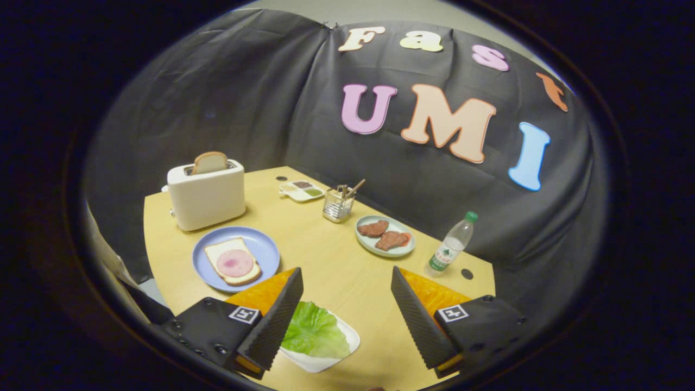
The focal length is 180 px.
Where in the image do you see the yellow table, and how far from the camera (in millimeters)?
(326,256), 443 millimeters

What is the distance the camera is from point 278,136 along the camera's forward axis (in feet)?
3.317

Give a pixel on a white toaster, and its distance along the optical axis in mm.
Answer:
(206, 198), 341 mm

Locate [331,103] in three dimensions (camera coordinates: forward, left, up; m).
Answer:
(0.860, 0.116, 0.638)

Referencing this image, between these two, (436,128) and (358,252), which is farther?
(436,128)

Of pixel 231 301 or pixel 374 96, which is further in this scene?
pixel 374 96

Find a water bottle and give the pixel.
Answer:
(450, 246)

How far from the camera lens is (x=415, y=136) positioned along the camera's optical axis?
67.2 cm

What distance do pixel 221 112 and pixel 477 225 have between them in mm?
1378

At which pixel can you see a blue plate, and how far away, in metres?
[260, 244], 0.389 metres

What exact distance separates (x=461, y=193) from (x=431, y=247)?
0.920 feet

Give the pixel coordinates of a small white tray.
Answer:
[315,363]

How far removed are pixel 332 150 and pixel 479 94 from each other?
2.705 feet

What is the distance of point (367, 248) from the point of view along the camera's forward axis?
49.3cm

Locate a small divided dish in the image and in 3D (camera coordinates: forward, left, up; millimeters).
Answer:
(301, 190), at (717, 208, 54)

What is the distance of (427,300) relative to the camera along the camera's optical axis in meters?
0.086

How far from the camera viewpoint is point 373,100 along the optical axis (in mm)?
727

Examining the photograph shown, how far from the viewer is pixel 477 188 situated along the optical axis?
57.7 cm

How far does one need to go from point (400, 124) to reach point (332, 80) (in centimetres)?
55.1

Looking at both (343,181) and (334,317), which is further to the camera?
(343,181)

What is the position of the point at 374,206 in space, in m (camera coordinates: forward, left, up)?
(0.892, -0.116, -0.025)

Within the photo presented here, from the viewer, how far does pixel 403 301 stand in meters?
0.104

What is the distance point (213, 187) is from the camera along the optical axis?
1.150 ft
